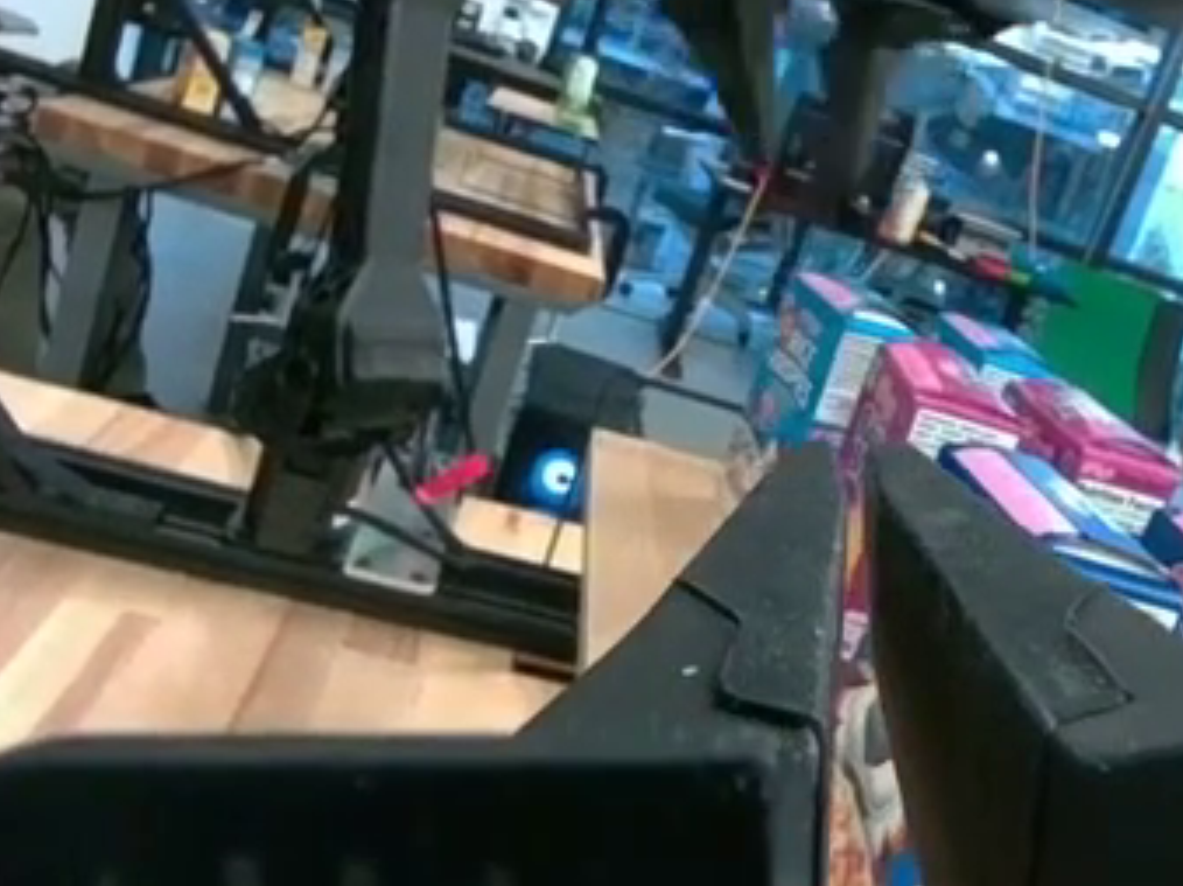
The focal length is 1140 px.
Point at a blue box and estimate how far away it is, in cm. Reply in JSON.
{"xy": [1020, 478], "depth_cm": 30.5}
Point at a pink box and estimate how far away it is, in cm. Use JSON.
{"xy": [932, 407], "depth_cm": 38.3}
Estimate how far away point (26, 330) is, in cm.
158.4
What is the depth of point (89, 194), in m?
1.53
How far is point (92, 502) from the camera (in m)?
0.60
